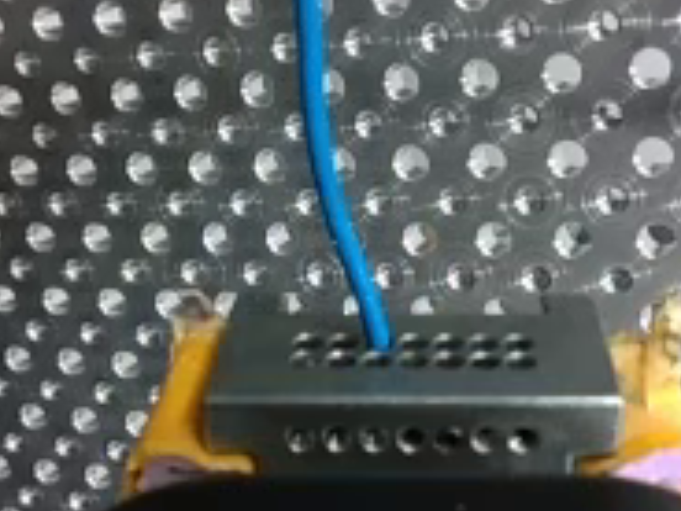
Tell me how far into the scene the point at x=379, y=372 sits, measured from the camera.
About 119 mm
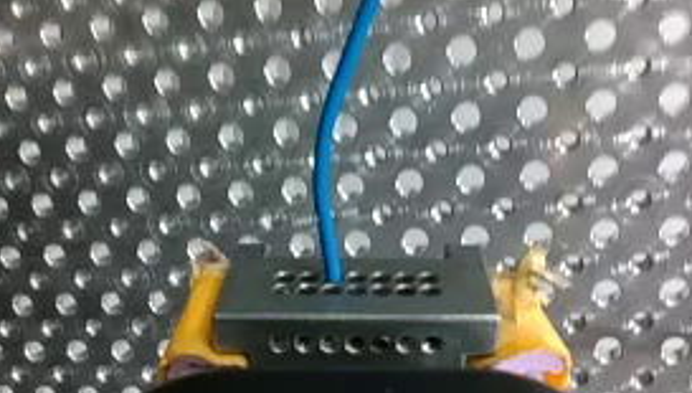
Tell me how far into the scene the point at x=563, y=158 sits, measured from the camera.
About 235 mm
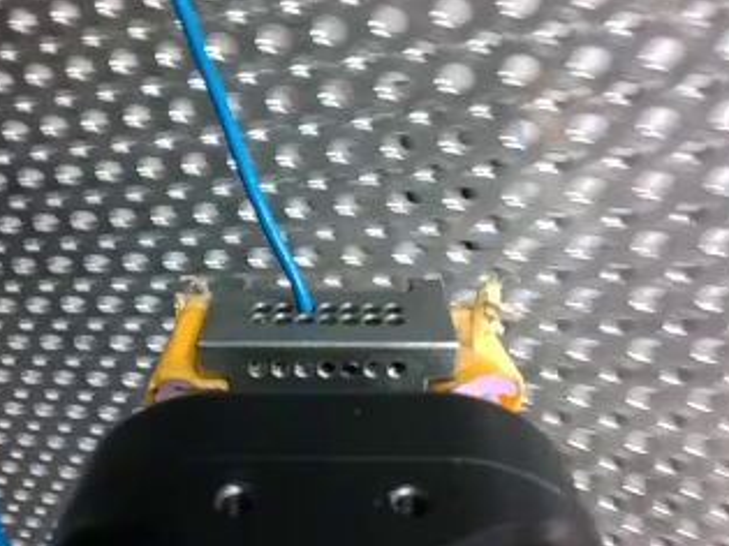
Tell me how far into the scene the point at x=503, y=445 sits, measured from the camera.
About 82 mm
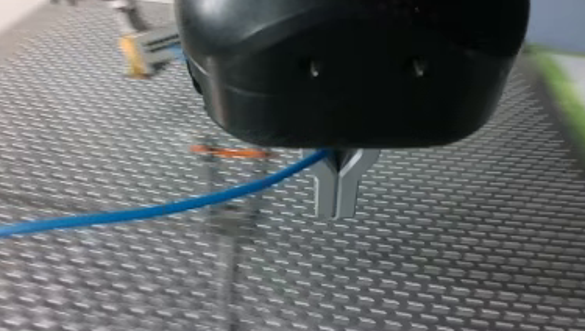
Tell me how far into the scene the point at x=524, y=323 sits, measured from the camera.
About 370 mm
